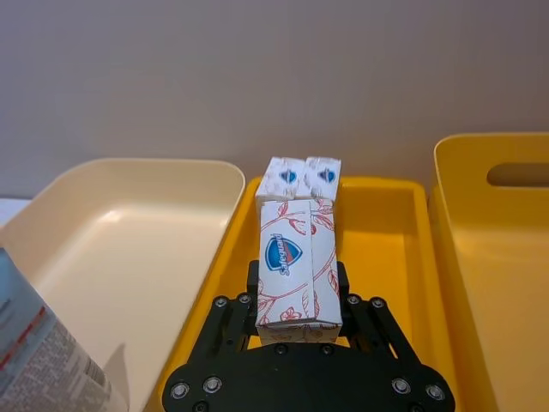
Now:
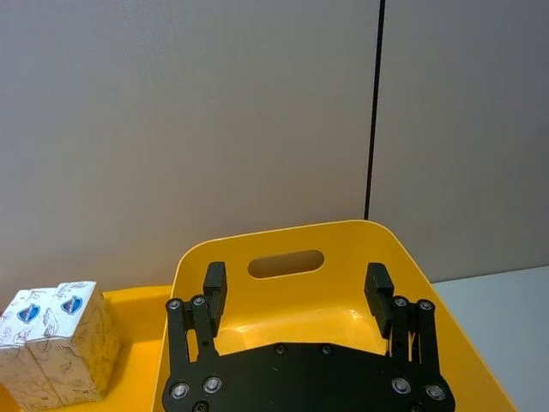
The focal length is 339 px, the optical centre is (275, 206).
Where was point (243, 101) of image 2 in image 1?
out of view
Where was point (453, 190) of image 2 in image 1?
out of view
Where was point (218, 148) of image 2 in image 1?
[518, 22]
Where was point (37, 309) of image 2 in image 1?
[294, 174]
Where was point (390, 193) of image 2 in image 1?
out of view
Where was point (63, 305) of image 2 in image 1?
[320, 174]
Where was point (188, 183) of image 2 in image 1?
[461, 66]
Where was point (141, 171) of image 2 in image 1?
[418, 47]
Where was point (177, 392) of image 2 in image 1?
on the gripper
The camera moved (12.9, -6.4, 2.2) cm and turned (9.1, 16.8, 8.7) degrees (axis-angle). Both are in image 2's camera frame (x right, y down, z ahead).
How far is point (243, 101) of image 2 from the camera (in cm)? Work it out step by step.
Match in image 1: out of view, so can't triangulate
Estimated depth ≈ 26.9 cm
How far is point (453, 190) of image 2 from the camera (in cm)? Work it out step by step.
Match in image 1: out of view, so can't triangulate
Estimated depth ≈ 34.3 cm
